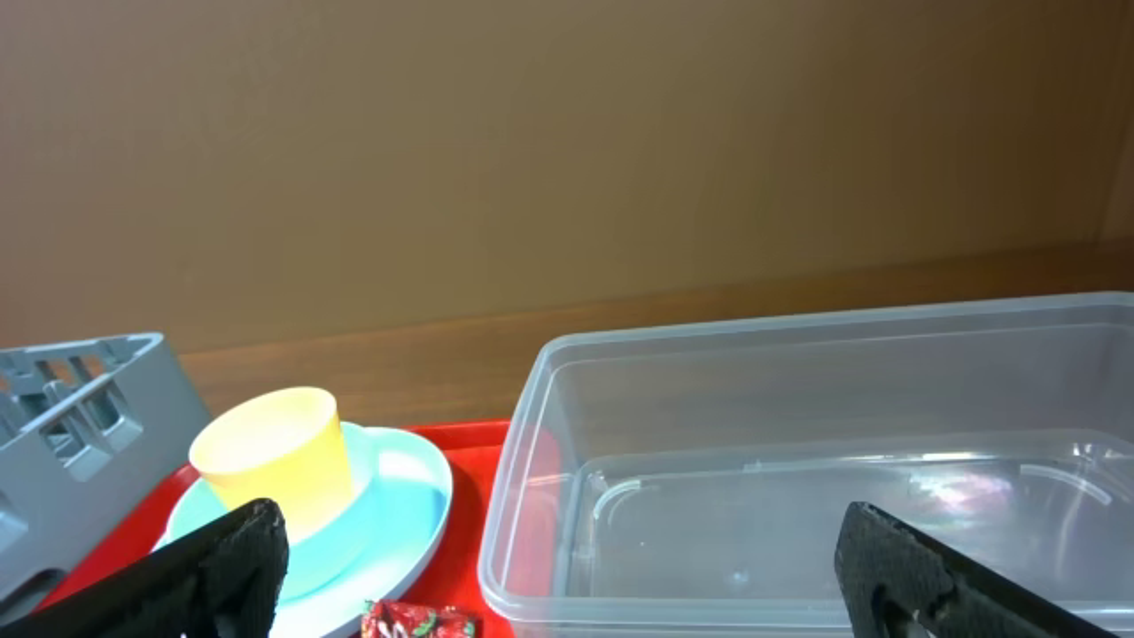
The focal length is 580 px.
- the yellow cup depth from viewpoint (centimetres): 31.3
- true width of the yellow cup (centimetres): 7.2
